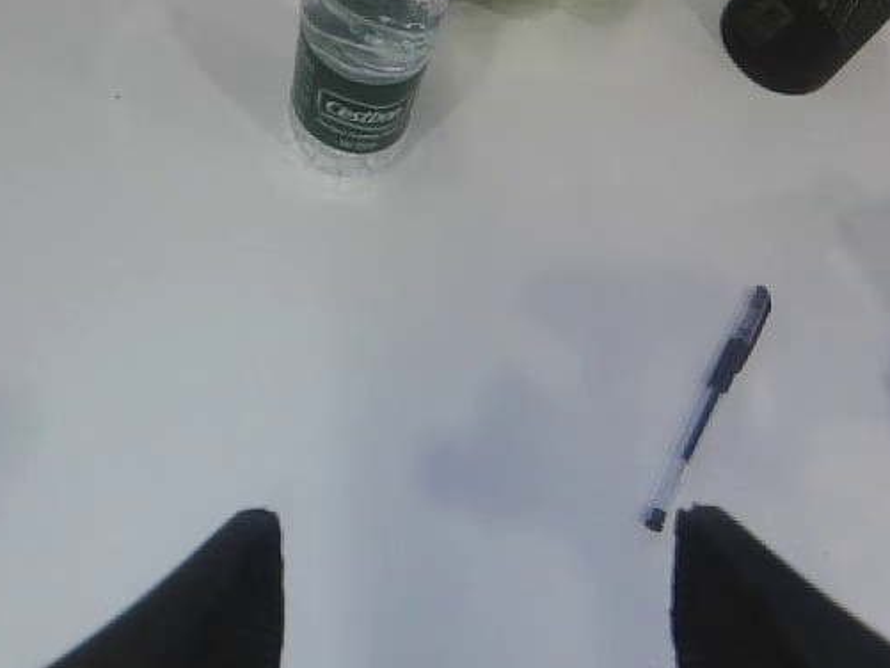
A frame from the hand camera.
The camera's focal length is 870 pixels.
What would it take, sideways and vertically, for the arm to point at the bottle at (361,50)?
Answer: 45 millimeters left and 55 millimeters up
What lateral offset do the fingertips have to make up to be aligned with the loose pen at (711,405)?
Answer: 120 millimeters right
how far do the fingers have to go forward to get to the bottle at (361,50)
Answer: 269 millimeters
